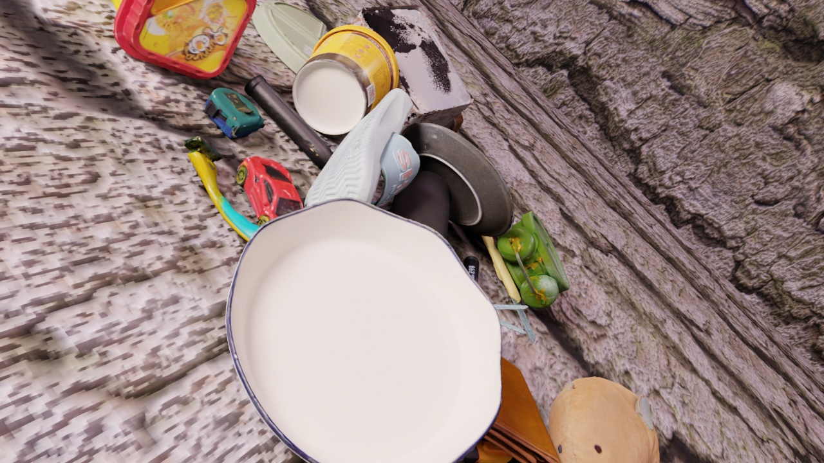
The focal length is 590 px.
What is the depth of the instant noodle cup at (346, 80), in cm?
73.9
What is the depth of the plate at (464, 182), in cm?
72.7
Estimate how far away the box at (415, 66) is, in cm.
91.0
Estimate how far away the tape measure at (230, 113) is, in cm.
59.2
